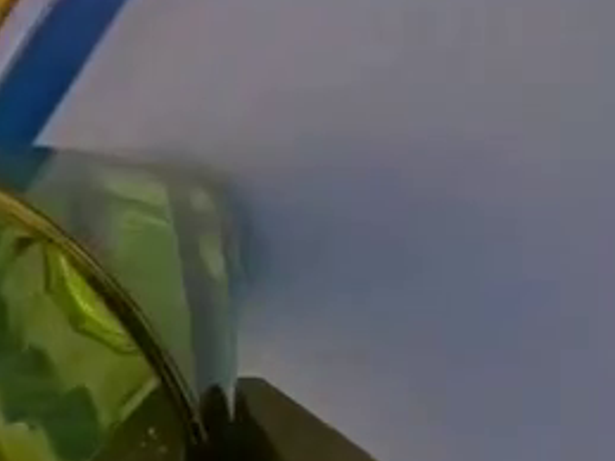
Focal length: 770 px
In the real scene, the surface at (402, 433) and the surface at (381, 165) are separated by 8.3 centimeters, point to point.
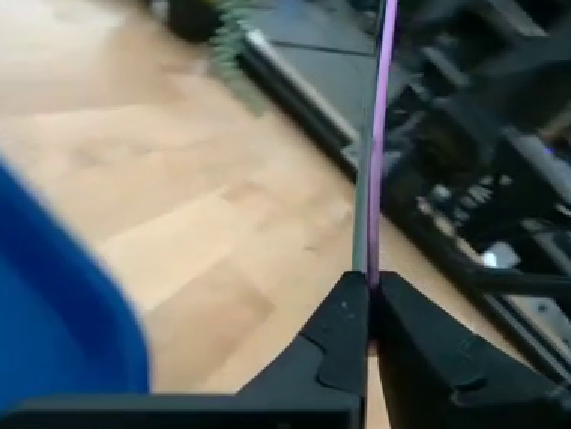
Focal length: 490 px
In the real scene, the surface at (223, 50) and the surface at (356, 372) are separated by 52.2 centimeters, point to point.
